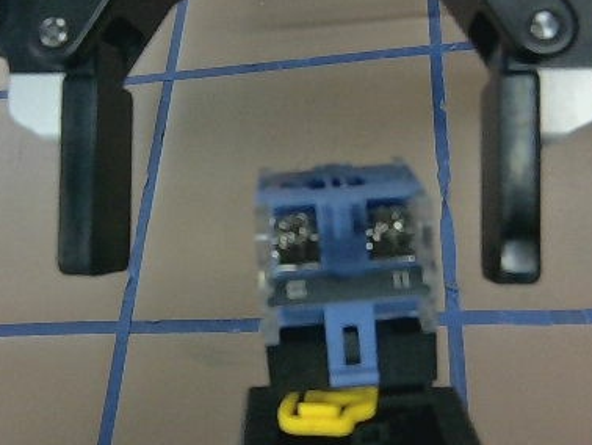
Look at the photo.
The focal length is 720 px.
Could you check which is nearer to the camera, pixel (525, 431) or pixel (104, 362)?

pixel (525, 431)

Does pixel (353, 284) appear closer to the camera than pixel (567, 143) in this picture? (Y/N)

Y

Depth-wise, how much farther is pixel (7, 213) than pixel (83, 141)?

48.3 centimeters

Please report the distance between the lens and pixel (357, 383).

11.6 centimeters

